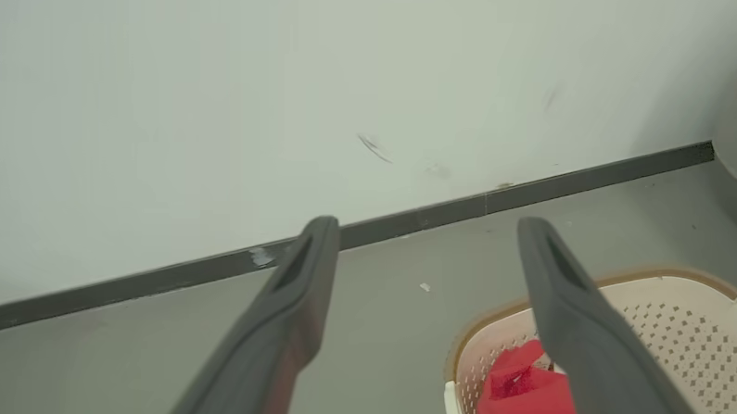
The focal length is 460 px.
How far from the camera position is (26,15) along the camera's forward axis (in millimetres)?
463

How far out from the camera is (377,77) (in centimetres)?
54.7

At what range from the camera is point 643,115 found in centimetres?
63.1

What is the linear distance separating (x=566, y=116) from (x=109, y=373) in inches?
27.22

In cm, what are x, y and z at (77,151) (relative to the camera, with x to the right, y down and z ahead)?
(-33.7, -6.6, 57.3)

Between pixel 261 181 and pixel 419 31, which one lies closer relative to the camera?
pixel 419 31

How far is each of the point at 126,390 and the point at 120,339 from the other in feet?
0.272

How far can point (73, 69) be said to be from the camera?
1.656 feet

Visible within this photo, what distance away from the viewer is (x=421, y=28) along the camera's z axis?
508 millimetres

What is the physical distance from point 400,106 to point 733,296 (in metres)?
0.413

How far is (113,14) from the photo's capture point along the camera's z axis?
470mm

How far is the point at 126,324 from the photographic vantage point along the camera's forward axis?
68.1cm

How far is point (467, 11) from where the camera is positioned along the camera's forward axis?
1.634 ft

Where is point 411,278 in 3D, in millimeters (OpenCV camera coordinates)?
(61, 100, 651)

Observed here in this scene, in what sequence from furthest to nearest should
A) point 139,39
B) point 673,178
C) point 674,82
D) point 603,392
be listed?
point 673,178 → point 674,82 → point 139,39 → point 603,392

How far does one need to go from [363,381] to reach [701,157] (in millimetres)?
652

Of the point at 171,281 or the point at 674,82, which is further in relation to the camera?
the point at 171,281

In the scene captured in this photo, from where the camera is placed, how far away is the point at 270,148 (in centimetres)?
59.9

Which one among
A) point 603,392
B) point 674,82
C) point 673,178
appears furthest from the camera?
point 673,178

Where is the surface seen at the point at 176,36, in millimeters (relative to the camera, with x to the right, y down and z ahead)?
(-200, -179, 492)

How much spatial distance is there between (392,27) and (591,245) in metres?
0.415

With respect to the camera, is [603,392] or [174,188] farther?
[174,188]

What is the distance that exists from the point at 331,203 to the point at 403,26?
27.6 centimetres
